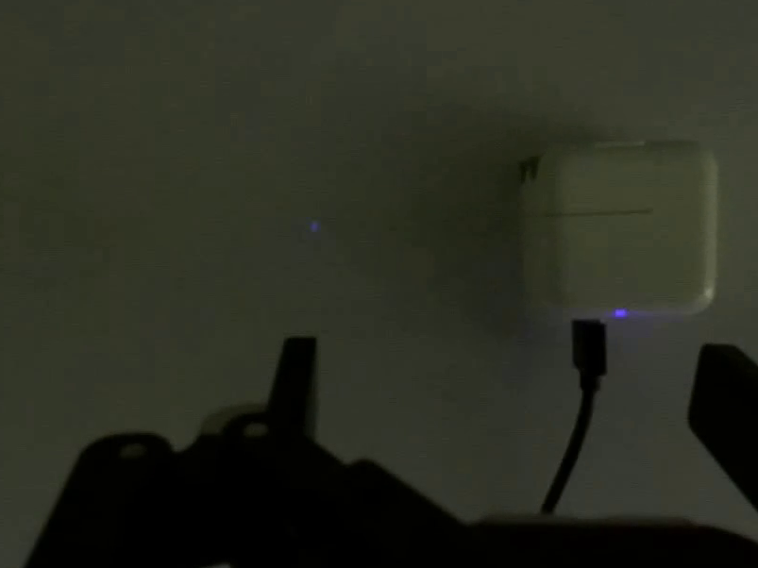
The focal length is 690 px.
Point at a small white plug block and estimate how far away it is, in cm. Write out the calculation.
Pixel: (628, 226)
Endpoints: (618, 141), (621, 315)
Apparent size = sqrt((621 - 618)**2 + (315 - 141)**2) = 174 px
Real size ~ 4.4 cm
Depth = focal length * real size / apparent size = 690 * 4.4 / 174 = 17.4 cm
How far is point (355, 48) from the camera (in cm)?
20.9
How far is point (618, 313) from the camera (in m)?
0.178
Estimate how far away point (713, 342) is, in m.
0.218
